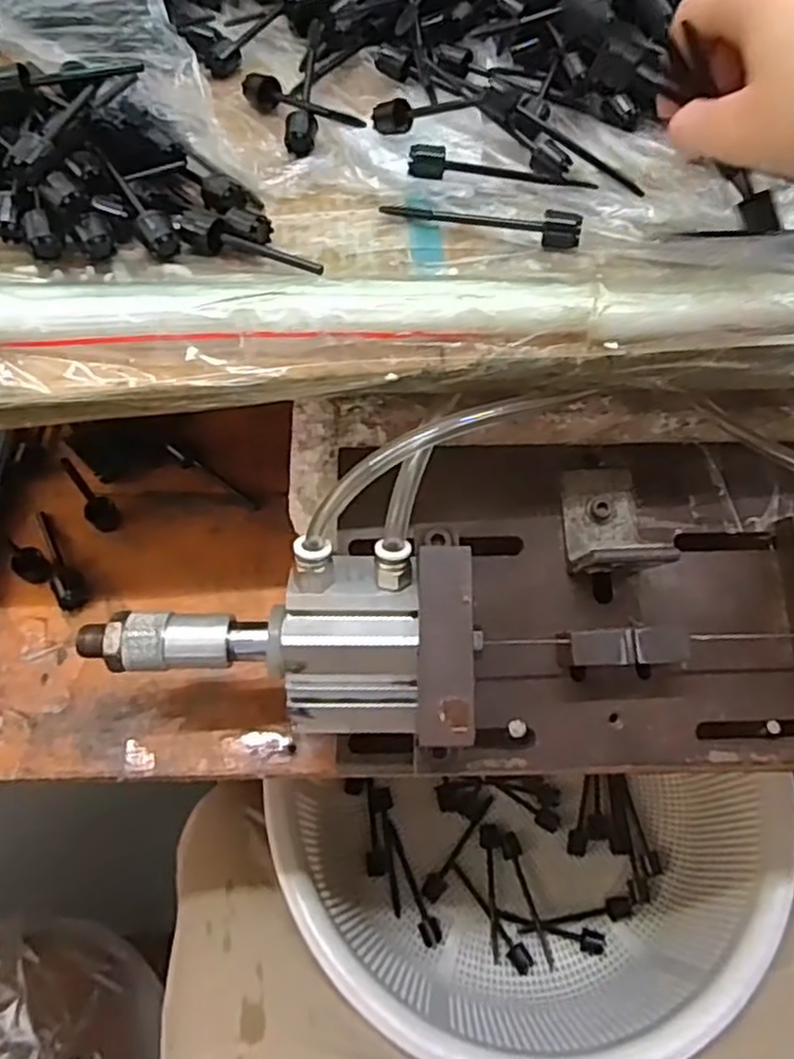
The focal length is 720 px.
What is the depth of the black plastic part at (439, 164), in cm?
32.8
